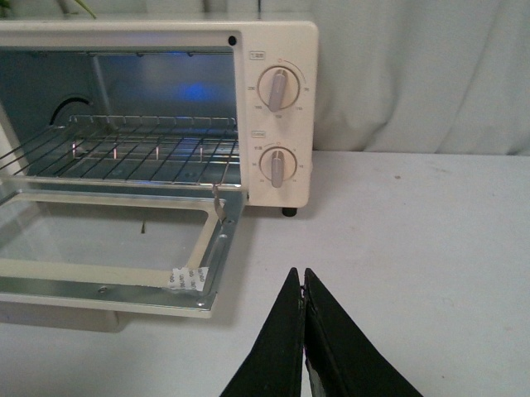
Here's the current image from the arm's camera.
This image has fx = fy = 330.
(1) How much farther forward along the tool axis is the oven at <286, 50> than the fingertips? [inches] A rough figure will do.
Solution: 9 inches
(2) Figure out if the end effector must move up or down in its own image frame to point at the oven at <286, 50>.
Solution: Up
